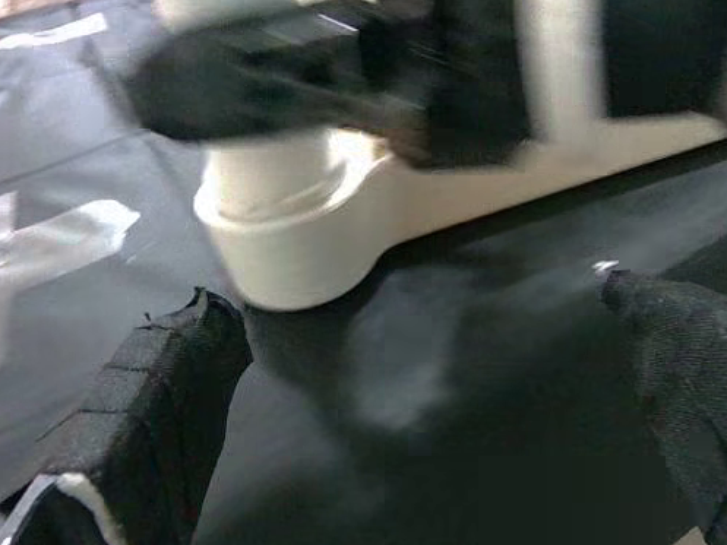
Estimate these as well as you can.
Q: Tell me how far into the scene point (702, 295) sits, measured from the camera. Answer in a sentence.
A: The estimated depth of point (702, 295) from the camera is 3.3 in.
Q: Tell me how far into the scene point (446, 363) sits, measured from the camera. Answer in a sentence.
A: The estimated depth of point (446, 363) from the camera is 6.8 in.
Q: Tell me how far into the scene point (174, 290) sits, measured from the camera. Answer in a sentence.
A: The estimated depth of point (174, 290) from the camera is 8.8 in.
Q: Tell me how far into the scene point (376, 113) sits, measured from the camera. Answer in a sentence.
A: The estimated depth of point (376, 113) from the camera is 4.8 in.
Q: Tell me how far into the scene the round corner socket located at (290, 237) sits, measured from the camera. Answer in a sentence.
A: The estimated depth of the round corner socket located at (290, 237) from the camera is 7.1 in.
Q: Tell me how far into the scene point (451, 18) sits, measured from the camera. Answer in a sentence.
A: The estimated depth of point (451, 18) from the camera is 4.2 in.
